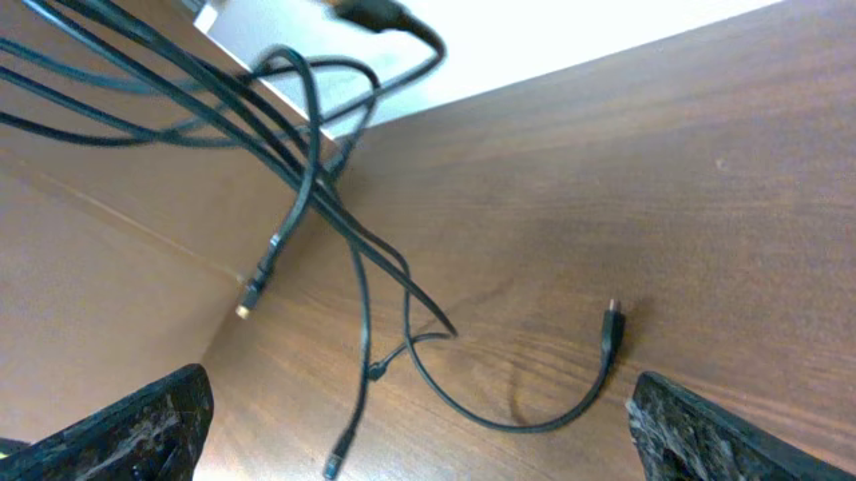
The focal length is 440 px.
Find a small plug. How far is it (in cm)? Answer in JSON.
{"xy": [613, 318], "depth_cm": 35.4}
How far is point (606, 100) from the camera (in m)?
0.510
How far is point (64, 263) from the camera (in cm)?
79.4
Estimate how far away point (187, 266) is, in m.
0.921
